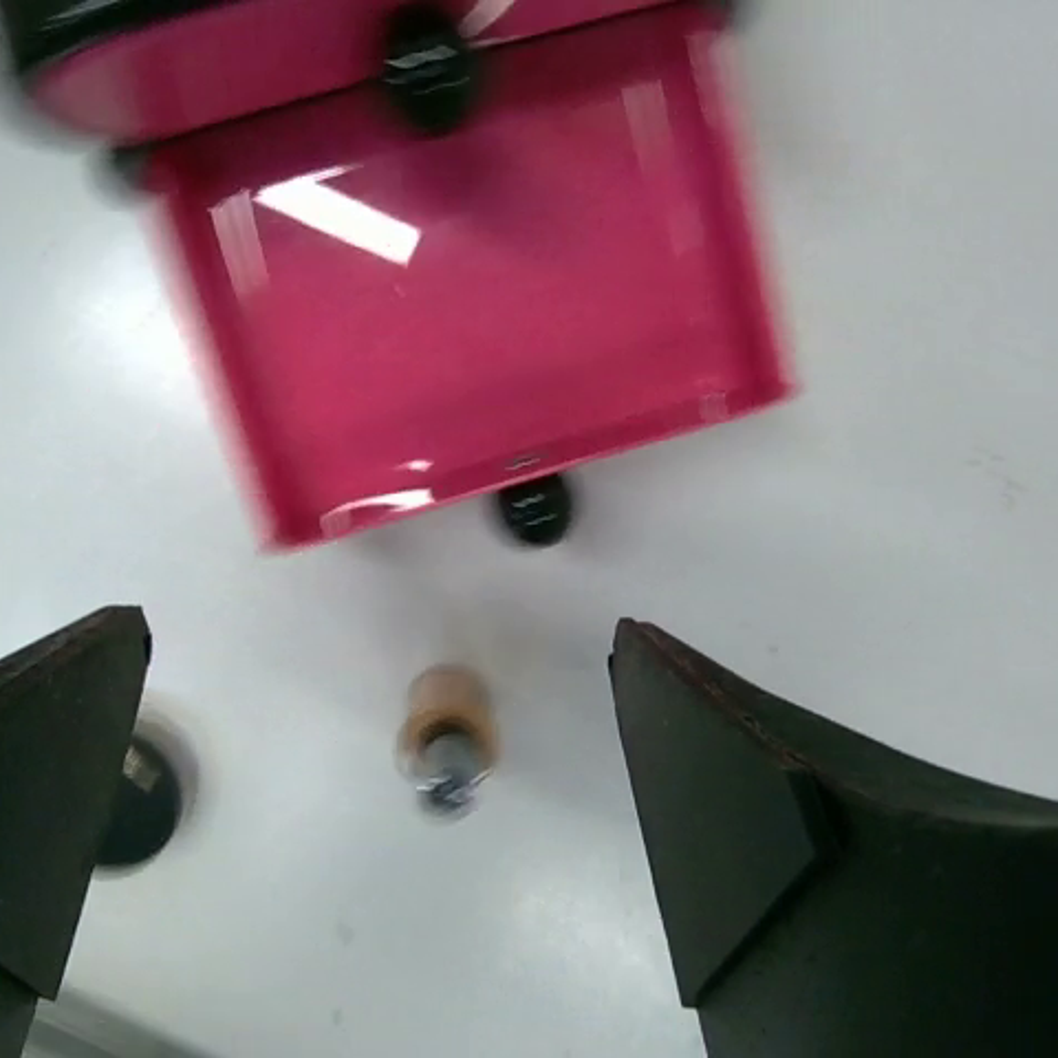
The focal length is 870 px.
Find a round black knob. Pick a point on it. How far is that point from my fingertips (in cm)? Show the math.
Where the fingertips would meet: pixel (372, 634), depth ≈ 14.9 cm
Round black knob: pixel (430, 60), depth ≈ 19.4 cm
Ahead = object depth - fingertip depth = 19.4 - 14.9 = 4.5 cm
Right of the fingertips ≈ 1.1 cm
Down from the fingertips ≈ -12.4 cm
Total distance = √(ahead² + right² + down²) = √(4.5² + 1.1² + (-12.4)²) = 13.2 cm
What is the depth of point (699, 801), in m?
0.104
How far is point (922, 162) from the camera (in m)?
0.339
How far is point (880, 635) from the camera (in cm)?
35.9
